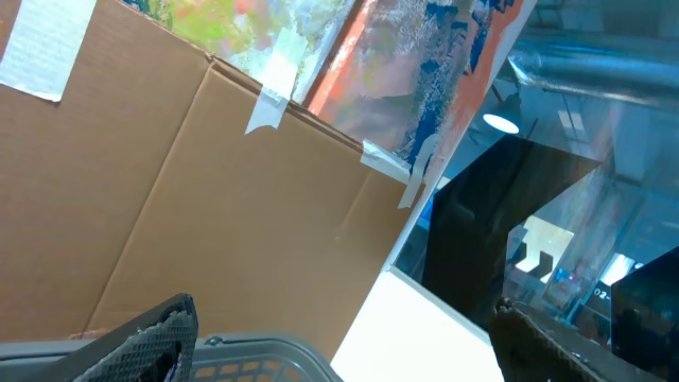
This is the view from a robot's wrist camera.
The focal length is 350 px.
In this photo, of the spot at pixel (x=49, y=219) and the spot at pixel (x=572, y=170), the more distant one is the spot at pixel (x=572, y=170).
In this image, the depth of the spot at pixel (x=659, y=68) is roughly 65.8 centimetres.
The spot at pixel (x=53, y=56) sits 34.0 centimetres from the camera.
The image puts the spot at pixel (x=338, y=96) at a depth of 59.3 centimetres.
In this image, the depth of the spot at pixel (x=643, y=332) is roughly 57.1 centimetres.
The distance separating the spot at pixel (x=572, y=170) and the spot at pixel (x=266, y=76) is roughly 62.6 centimetres.
